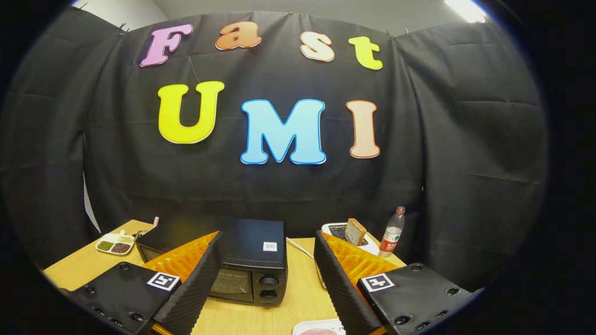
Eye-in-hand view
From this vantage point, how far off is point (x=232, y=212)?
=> 27.6 in
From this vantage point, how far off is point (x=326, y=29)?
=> 28.9 in
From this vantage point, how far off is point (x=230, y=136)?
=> 27.0 in
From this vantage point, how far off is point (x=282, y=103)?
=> 28.2 in
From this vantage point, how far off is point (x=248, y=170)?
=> 27.8 in
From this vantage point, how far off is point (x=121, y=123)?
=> 21.6 in
